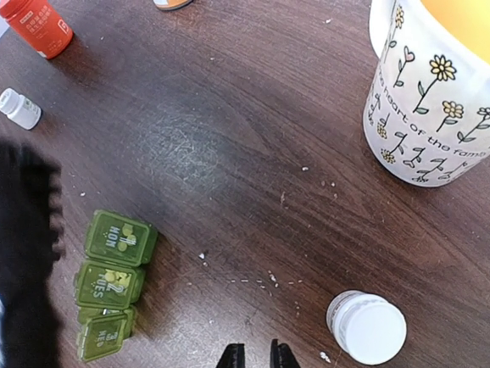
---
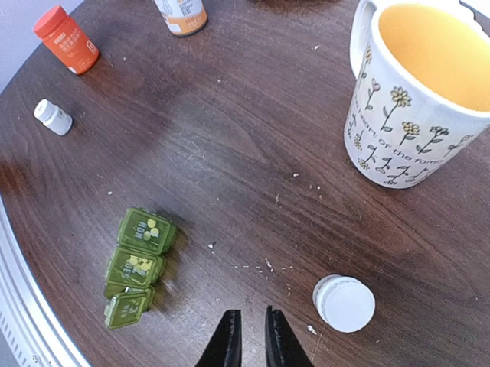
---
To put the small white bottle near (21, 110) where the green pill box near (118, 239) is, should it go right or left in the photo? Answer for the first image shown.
right
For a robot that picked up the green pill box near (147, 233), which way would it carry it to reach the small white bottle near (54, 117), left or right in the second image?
left
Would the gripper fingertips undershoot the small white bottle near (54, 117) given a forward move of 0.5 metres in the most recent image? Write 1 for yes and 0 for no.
0
